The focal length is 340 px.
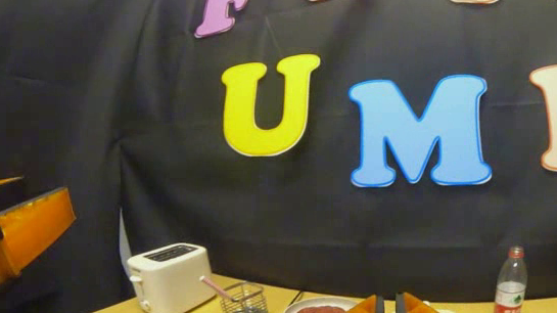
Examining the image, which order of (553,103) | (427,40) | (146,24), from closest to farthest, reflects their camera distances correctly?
(553,103) → (427,40) → (146,24)

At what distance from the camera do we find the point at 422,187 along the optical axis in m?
0.73

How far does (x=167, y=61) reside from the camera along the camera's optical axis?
1.17 meters

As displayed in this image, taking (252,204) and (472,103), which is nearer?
(472,103)

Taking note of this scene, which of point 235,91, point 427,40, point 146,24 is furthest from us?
point 146,24

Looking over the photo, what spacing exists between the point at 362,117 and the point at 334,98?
0.10 m

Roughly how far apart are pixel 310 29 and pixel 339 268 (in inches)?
31.06

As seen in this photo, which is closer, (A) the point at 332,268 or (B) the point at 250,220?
(A) the point at 332,268

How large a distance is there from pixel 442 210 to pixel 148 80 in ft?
3.60

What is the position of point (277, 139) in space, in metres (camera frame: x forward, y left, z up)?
(0.942, 0.004, 0.054)

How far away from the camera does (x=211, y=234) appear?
3.515 feet

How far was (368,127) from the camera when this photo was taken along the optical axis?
809 mm

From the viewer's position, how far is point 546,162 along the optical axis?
56.8 cm

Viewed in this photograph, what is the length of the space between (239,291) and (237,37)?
0.90 m

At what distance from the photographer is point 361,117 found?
0.82m

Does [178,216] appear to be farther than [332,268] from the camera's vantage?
Yes

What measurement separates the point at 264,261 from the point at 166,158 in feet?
1.69

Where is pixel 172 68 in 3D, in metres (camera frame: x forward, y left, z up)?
(1.162, 0.420, 0.363)

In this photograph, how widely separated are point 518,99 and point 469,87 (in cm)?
12.7

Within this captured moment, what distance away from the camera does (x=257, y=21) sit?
1.04 m

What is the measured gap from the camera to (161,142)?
1118mm

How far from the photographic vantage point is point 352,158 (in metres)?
0.83

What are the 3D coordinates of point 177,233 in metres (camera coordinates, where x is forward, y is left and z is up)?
(1.128, 0.381, -0.303)
